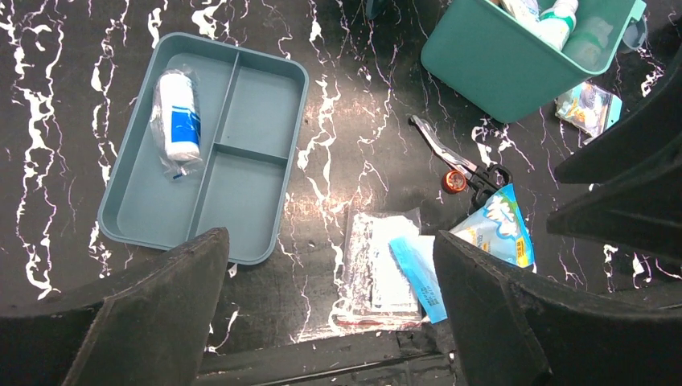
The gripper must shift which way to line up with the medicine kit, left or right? right
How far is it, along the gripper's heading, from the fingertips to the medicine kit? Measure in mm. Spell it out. two hundred forty-two millimetres
